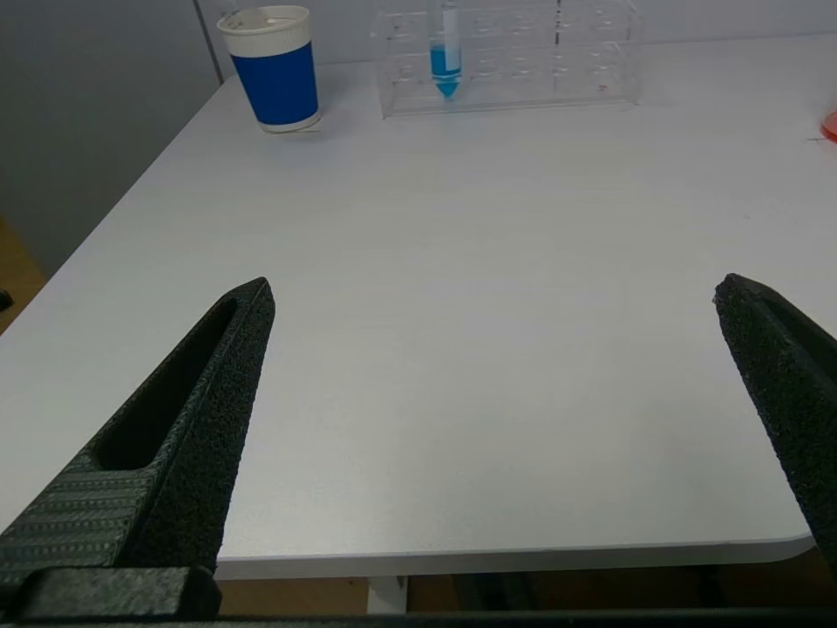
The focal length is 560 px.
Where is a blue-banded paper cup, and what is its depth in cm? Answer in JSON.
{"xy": [267, 31], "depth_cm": 45.5}
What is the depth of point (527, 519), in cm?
21.9
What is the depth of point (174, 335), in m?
0.316
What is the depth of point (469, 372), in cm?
28.0
